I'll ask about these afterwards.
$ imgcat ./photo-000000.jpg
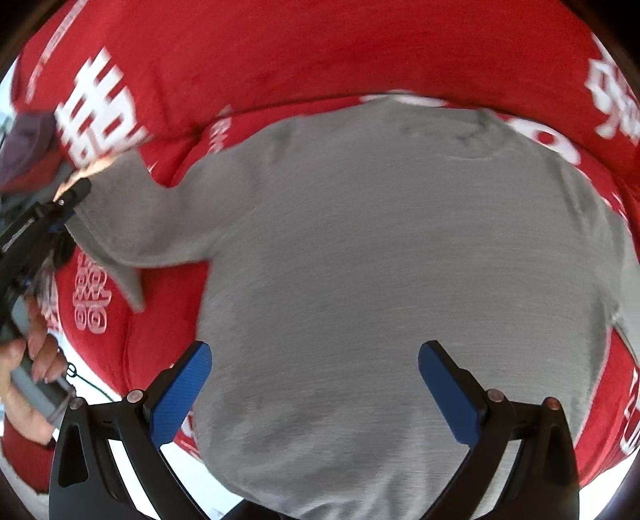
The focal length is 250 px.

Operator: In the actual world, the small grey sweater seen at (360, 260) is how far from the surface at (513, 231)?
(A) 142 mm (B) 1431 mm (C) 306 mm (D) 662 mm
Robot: (A)
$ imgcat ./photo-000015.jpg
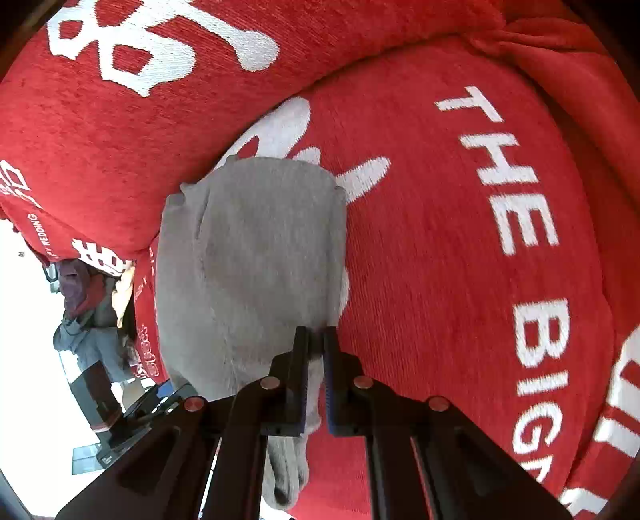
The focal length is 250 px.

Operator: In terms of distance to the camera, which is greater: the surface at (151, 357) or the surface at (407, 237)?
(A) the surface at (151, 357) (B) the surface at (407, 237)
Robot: (A)
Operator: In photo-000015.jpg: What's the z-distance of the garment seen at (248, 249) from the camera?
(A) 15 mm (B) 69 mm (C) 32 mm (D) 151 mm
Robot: (D)
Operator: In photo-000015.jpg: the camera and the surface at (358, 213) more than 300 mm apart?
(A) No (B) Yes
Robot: (A)
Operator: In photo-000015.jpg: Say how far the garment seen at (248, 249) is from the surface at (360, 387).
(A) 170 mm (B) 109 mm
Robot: (B)
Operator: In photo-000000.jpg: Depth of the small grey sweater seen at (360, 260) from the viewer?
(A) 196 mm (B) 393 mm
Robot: (A)
